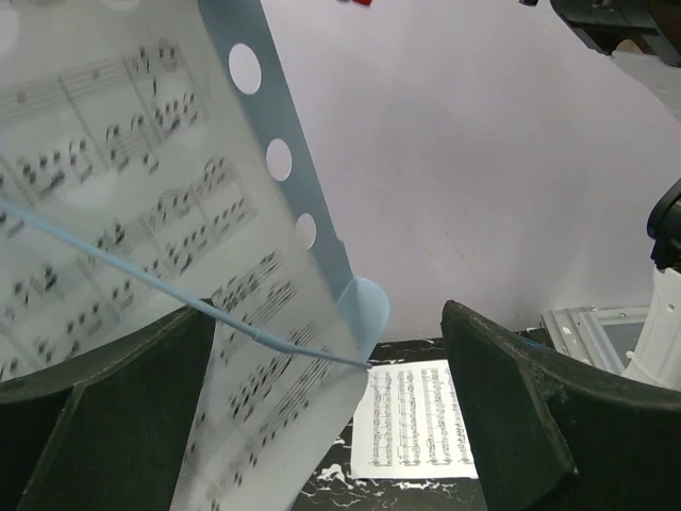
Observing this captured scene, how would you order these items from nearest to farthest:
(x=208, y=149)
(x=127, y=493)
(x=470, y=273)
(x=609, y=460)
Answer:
(x=609, y=460) → (x=127, y=493) → (x=208, y=149) → (x=470, y=273)

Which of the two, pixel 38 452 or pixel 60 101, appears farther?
pixel 60 101

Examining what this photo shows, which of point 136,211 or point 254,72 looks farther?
point 254,72

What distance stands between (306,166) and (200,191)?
76 millimetres

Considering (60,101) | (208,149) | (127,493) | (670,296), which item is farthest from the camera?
(670,296)

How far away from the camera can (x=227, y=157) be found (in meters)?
0.17

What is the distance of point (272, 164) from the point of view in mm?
195

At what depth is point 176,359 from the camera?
0.11 m

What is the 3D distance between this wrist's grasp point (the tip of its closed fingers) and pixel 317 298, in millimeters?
54

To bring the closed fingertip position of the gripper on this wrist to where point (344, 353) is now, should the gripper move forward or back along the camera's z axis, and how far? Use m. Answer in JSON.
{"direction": "forward", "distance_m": 0.063}

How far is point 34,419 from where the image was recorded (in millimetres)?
60

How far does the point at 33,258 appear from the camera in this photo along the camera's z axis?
0.11 metres

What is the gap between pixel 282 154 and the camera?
0.20 metres

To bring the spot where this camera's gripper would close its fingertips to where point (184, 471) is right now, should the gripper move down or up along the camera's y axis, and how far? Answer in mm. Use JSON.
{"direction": "down", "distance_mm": 59}

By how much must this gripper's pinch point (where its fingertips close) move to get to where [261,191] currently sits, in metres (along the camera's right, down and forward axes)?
(-0.029, -0.047, 0.029)

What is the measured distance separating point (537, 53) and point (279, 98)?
46.5cm

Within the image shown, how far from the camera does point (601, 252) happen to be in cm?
69.8

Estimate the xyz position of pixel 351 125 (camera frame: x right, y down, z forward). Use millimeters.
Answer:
(27, -189, 588)

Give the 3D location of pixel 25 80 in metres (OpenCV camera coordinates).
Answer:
(-0.082, -0.047, 0.109)

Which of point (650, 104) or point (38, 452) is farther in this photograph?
point (650, 104)

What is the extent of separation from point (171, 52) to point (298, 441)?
0.544 feet

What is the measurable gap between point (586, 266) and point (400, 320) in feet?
1.12

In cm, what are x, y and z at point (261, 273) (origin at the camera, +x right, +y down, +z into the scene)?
(-3.0, 0.6, 17.7)

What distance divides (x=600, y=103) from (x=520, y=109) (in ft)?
0.34

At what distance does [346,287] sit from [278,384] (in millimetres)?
97

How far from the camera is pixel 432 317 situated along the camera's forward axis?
799 mm

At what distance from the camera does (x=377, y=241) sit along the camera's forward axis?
0.71m
